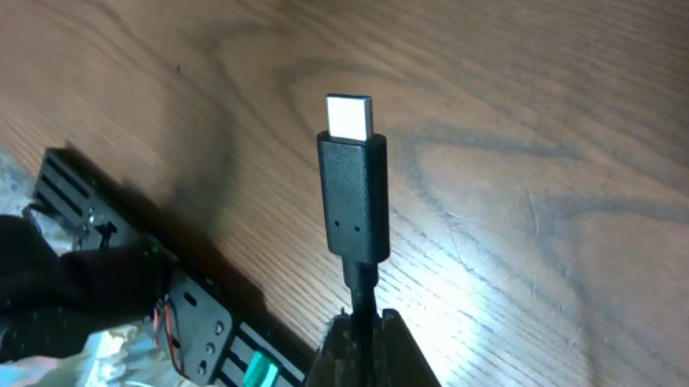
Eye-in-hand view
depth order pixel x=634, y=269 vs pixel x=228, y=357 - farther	Pixel x=228, y=357
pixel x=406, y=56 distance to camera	0.288 m
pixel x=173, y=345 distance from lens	0.344 m
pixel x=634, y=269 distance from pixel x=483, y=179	0.091 m
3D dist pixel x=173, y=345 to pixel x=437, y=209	0.226 m
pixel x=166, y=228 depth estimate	0.401 m
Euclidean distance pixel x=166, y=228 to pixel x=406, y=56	0.258 m
